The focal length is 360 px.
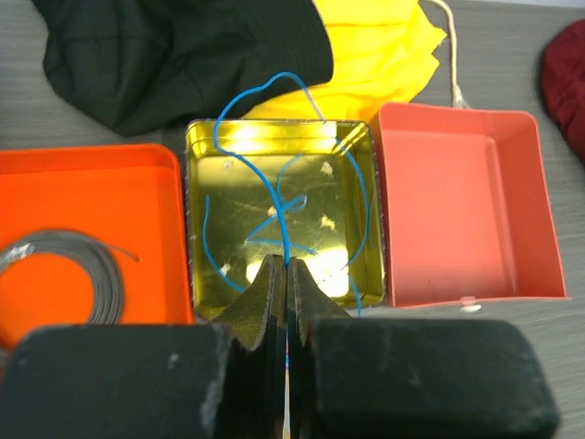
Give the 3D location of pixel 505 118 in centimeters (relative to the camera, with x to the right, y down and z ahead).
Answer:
(23.2, -11.0, 39.2)

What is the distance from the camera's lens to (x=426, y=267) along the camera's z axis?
391mm

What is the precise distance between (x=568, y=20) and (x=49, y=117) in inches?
26.16

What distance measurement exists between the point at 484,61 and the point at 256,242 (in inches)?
14.85

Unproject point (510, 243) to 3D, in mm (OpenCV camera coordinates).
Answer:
(251, 28, 414)

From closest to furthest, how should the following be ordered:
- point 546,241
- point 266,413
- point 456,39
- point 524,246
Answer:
point 266,413, point 546,241, point 524,246, point 456,39

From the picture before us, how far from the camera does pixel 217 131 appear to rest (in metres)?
0.324

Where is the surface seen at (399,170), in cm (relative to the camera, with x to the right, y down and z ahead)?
(12.0, -5.5, 40.6)

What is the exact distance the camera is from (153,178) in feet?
1.147

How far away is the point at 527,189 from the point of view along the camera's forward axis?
15.47 inches

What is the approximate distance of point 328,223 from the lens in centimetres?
37.1

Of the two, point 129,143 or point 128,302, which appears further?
point 129,143

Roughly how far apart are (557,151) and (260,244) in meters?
0.401

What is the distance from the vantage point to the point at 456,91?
43.9 cm

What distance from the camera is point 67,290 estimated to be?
1.041ft

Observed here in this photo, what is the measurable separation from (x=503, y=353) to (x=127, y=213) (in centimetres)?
35.4

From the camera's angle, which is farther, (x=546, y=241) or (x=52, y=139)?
(x=546, y=241)

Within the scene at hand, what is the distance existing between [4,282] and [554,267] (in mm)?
516

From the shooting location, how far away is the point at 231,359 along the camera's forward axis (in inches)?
1.44

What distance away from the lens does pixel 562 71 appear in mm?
452

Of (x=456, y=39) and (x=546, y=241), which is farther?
(x=456, y=39)

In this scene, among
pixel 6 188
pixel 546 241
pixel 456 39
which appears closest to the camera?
pixel 6 188

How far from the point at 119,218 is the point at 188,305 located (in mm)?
119
